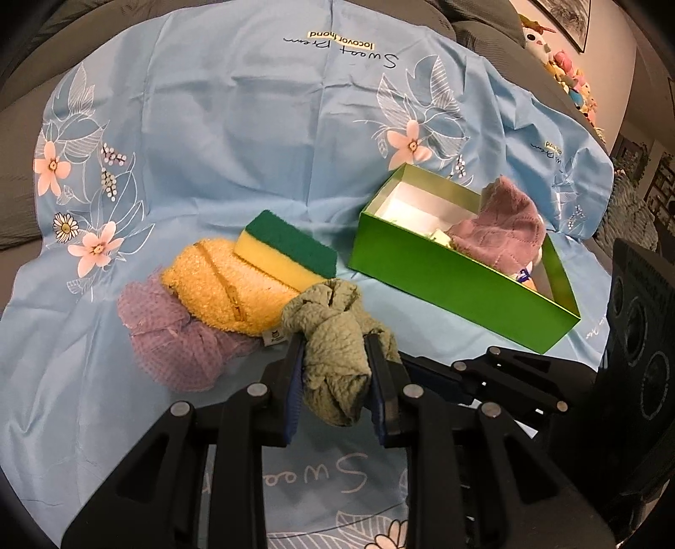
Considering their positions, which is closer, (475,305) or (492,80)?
(475,305)

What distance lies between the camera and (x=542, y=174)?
433 millimetres

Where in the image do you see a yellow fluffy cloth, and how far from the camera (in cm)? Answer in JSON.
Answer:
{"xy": [223, 287], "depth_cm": 18.1}

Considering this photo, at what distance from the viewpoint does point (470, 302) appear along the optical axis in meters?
0.24

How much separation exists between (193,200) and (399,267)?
30.9 centimetres

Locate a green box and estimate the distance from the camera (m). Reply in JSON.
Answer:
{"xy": [456, 278], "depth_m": 0.235}

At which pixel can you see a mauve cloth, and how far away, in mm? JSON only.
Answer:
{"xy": [501, 228], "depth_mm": 278}

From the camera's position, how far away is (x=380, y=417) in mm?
72

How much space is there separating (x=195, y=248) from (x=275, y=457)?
0.18m

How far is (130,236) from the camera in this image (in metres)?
0.26

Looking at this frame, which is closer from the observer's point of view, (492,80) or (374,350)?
(374,350)

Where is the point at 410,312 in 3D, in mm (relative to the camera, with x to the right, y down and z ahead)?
(74, 37, 258)

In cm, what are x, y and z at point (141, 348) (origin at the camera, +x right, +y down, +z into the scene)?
(-15.2, 5.6, 15.1)

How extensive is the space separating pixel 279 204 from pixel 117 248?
246 millimetres

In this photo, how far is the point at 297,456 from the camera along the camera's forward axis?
14.8cm

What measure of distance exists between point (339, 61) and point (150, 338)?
0.40 m

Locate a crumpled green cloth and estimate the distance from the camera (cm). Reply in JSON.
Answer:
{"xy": [333, 338], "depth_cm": 10.4}

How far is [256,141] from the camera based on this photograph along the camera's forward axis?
30.8 cm

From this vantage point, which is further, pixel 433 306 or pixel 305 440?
pixel 433 306

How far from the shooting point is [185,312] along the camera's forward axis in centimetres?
17.4

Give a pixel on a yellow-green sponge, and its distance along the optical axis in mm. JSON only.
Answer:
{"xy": [291, 249], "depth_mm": 225}

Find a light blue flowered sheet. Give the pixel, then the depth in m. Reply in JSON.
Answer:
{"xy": [236, 126], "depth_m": 0.290}

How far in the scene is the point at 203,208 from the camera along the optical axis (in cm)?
34.1
